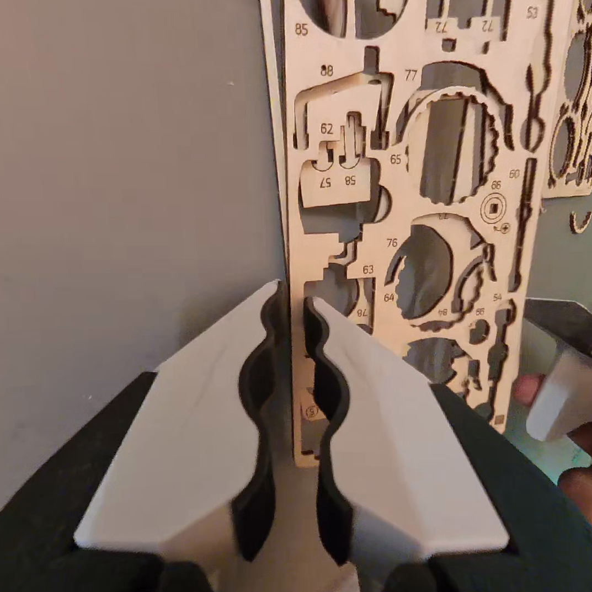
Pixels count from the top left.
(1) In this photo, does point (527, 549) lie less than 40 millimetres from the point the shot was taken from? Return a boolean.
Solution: False
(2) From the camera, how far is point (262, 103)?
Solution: 137 millimetres.
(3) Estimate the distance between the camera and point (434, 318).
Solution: 162 millimetres.
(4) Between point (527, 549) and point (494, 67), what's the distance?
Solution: 138 millimetres.
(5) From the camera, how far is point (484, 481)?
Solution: 70 millimetres.
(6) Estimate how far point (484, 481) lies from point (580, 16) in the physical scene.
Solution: 282 millimetres.
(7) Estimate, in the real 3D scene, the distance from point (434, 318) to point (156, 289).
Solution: 98 millimetres.
